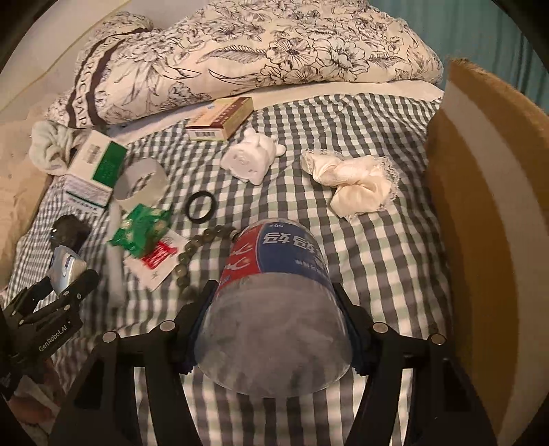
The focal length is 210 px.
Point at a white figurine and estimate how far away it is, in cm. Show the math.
Pixel: (250, 160)
Opposite edges: (234, 143), (269, 169)
Size in pixels = √((269 − 234)² + (169 − 143)²) = 44 px
Actual size ≈ 4.4 cm
Distance = focal length × actual size / size in pixels = 210 × 4.4 / 44 = 21.0 cm
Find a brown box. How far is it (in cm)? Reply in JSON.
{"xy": [221, 118], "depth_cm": 27.2}
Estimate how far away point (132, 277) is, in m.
0.177
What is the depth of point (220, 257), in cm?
18.0
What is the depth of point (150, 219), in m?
0.186
